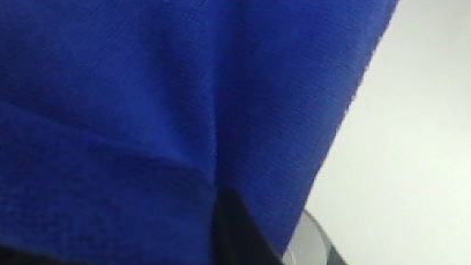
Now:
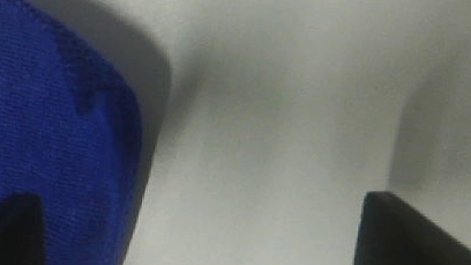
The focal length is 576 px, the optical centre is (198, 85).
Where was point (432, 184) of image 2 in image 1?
out of view
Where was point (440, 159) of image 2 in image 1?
out of view
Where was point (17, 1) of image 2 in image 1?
out of view
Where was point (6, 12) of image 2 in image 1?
out of view
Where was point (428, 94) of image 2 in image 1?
out of view
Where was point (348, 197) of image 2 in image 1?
out of view
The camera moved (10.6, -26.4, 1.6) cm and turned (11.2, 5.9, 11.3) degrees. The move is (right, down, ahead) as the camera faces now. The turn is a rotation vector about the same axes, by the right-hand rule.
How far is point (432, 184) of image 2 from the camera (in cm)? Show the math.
In image 1: out of view, so can't triangulate
Estimated depth ≈ 14.2 cm
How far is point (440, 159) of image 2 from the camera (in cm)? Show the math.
In image 1: out of view, so can't triangulate
Estimated depth ≈ 14.0 cm
